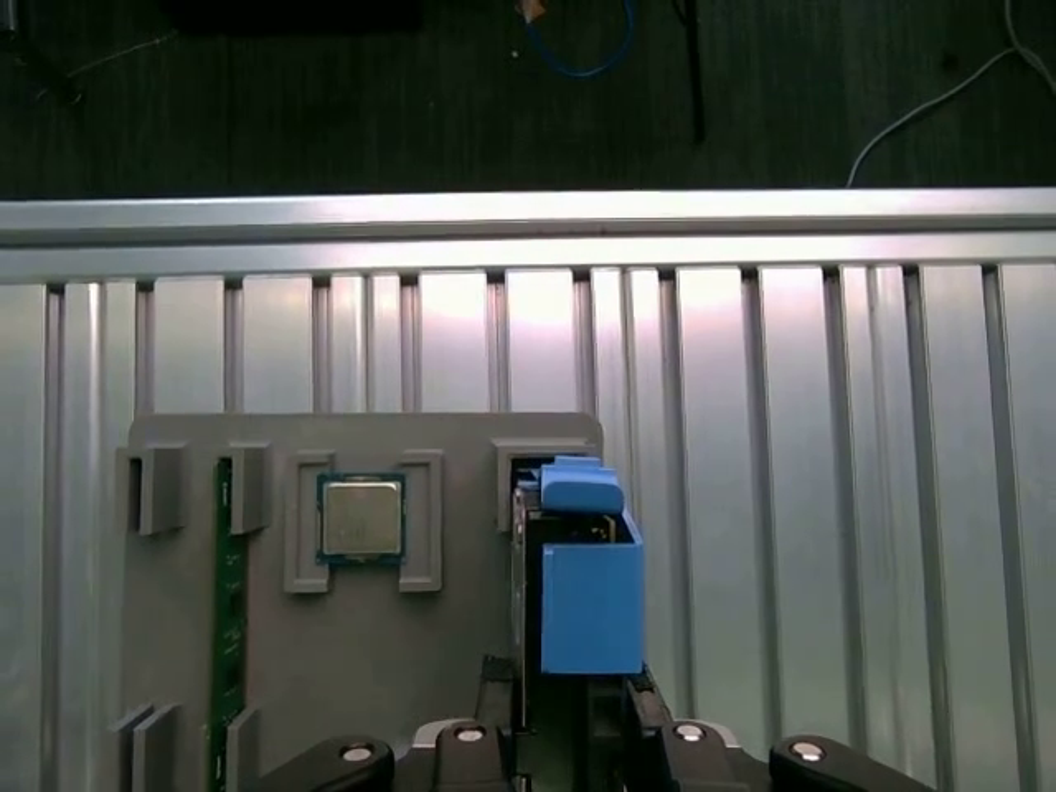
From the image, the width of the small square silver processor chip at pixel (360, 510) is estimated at 32 mm.
